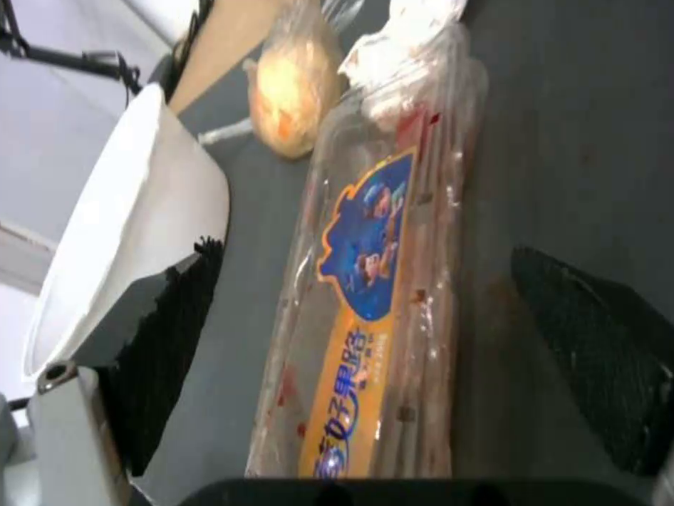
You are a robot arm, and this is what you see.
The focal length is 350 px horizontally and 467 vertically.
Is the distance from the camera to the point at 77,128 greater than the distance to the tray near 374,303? Yes
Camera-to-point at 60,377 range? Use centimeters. 6.8
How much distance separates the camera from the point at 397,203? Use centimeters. 16.6
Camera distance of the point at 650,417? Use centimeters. 6.9
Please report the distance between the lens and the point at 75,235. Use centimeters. 38.6
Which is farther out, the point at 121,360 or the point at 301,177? point at 301,177
